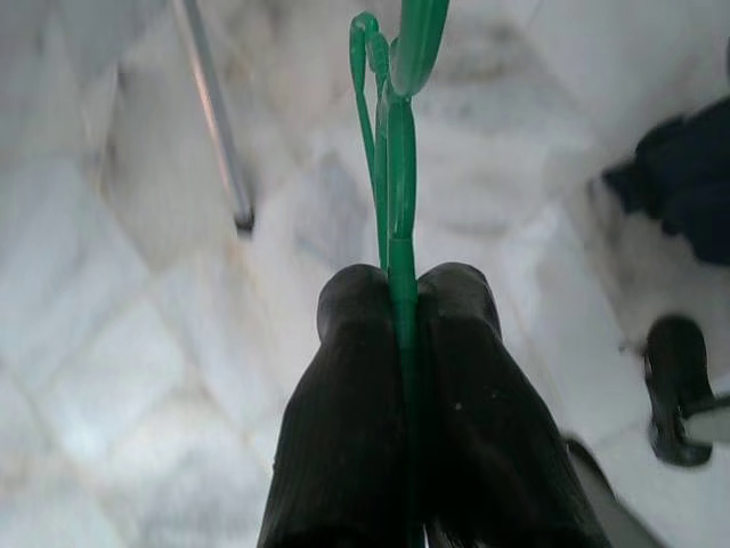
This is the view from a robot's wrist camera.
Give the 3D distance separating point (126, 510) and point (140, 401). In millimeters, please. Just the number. 164
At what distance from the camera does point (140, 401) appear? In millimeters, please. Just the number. 674
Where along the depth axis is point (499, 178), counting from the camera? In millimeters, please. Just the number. 632
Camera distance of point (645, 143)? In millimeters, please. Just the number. 602
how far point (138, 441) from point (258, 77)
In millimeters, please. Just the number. 567
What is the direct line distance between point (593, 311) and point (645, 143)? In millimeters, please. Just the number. 232
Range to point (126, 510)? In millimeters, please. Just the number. 673
